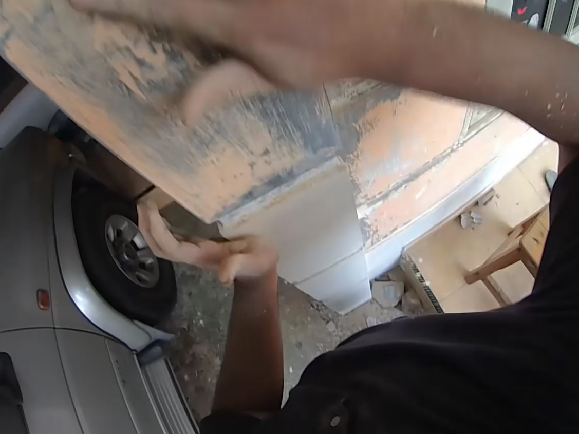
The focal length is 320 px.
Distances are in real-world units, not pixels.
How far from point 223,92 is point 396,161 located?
1.543 ft

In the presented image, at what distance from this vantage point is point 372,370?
0.298m

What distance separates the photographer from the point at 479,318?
244 millimetres

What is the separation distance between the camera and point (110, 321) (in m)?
1.008

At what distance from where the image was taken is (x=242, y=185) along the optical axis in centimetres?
28.9

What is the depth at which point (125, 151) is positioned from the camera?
0.197 m

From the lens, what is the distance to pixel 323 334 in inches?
58.18

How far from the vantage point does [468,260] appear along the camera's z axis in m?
1.179

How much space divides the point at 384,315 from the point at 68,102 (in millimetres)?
1513

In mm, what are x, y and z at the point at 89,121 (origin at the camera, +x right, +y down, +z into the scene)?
(-127, -59, 164)

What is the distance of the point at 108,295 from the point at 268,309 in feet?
3.143

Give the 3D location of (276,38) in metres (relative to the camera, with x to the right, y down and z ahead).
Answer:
(-0.004, -0.079, 0.124)

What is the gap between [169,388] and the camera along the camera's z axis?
1.170m

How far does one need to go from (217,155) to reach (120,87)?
0.100m

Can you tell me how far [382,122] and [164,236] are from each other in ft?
1.100

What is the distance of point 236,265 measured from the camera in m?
0.278

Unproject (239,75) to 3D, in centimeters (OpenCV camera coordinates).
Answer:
(-2.5, -7.2, 14.8)
